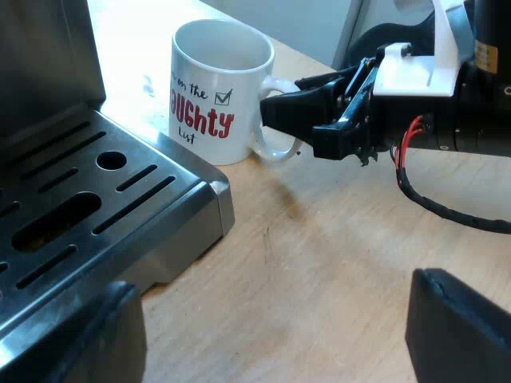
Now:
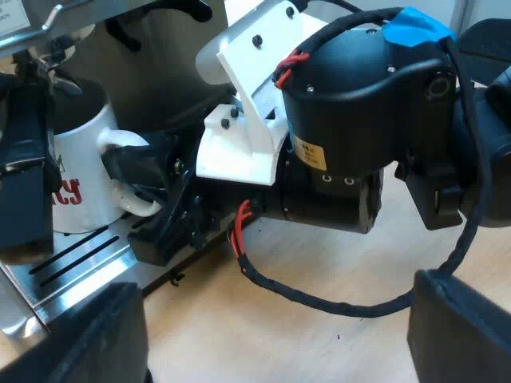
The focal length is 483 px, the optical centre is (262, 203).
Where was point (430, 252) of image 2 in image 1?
[379, 350]
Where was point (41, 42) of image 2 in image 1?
out of view
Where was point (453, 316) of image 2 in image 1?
on the gripper
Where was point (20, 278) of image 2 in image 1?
out of view
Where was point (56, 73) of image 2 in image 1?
out of view
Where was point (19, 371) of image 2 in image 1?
on the gripper
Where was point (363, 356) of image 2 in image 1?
out of view
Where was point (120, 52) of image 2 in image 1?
out of view
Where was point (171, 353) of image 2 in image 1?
out of view
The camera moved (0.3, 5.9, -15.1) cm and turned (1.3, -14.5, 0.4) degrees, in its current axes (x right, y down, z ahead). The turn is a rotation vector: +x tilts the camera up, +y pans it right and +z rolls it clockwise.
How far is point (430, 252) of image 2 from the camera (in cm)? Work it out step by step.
In image 1: (379, 350)
Lens distortion: small
With the camera's turn undone = (379, 350) rotated by (-1.3, 14.5, -0.4) degrees = (523, 377)
Parallax in y = 377 − 252 = 125 px
Pixels from centre = 377 − 203 = 174 px
Depth = (focal length × move down − pixels from centre × move ahead) ÷ parallax = (483 × 5.9 − 174 × (-15.1)) ÷ 125 = (2849.7 − (-2627.4)) ÷ 125 = 5477.1 ÷ 125 = 43.8 cm
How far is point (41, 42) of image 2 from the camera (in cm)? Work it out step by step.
In image 1: out of view, so can't triangulate
Estimated depth ≈ 25.3 cm
